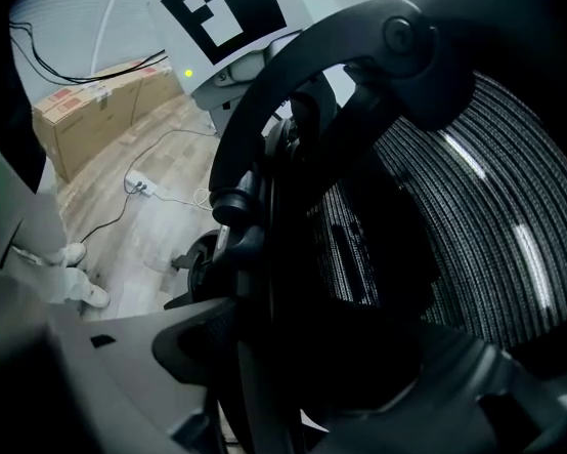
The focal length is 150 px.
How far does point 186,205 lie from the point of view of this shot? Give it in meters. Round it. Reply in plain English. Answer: Somewhere near 1.08 meters.
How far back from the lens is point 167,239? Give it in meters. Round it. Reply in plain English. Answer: It's 0.89 meters away.
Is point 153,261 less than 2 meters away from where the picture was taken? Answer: Yep.
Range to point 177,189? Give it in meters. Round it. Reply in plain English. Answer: It's about 1.07 meters away.
